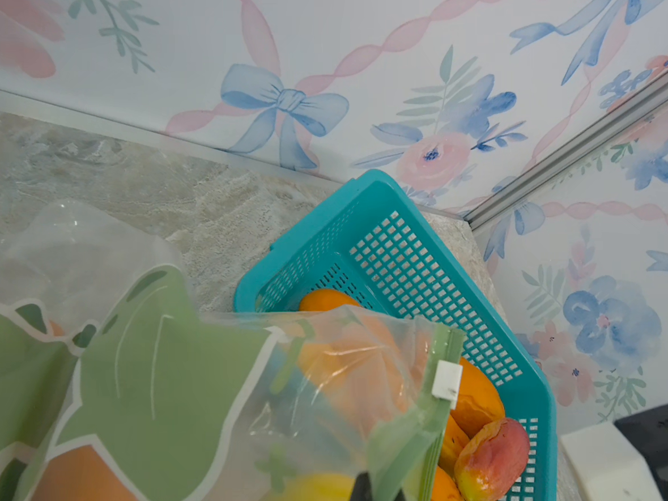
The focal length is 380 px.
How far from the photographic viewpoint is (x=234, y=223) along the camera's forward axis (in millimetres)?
406

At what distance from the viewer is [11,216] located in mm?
296

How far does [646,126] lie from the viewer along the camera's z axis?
23.05 inches

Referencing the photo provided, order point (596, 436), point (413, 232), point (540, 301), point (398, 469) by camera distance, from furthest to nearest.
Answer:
point (540, 301)
point (413, 232)
point (596, 436)
point (398, 469)

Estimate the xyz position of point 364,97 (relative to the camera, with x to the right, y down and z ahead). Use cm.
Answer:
(3.9, -16.9, 46.1)

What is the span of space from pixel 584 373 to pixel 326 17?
666 millimetres

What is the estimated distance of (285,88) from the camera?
1.385 ft

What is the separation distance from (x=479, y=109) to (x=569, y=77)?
0.441 feet

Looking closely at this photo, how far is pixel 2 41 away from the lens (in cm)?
32.3

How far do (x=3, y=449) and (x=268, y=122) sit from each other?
1.155 ft

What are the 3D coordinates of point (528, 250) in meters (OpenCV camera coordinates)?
(0.391, 0.000, 0.720)

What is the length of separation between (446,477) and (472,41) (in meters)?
0.430

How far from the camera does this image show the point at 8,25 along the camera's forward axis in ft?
1.033

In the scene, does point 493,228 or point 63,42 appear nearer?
point 63,42

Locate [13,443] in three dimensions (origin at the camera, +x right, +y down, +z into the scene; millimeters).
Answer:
(-159, 91, 206)

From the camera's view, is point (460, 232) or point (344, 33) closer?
point (344, 33)

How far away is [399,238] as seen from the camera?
45.2cm

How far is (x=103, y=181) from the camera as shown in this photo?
0.348m

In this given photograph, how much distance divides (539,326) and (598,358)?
0.112m

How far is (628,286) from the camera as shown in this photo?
23.04 inches

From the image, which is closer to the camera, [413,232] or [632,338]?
[413,232]

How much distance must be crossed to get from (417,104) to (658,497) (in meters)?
0.462

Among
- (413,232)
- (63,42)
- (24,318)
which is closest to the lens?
(24,318)
